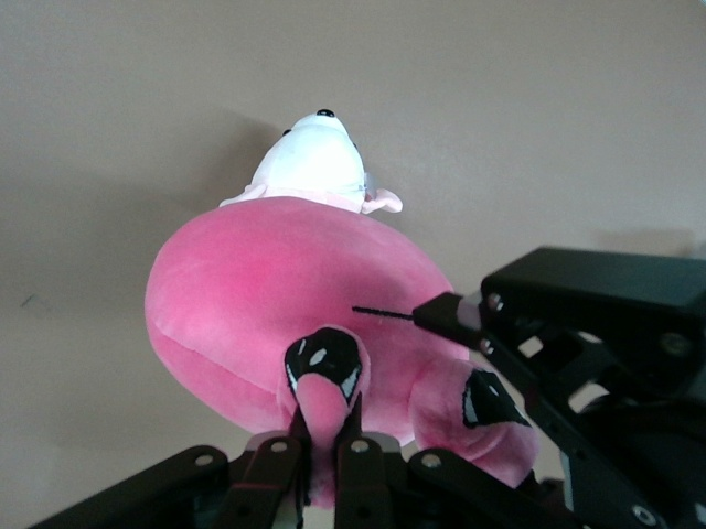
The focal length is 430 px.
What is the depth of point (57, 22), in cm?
40.8
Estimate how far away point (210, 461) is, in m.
0.110
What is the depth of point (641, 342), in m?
0.114
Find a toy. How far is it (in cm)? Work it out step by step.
Pixel: (278, 302)
Opposite edges: (235, 422), (444, 278)
Size in pixels = sqrt((444 - 235)**2 + (422 - 278)**2) = 254 px
Real size ~ 11.9 cm
Distance from the camera = focal length * real size / size in pixels = 430 * 11.9 / 254 = 20.1 cm
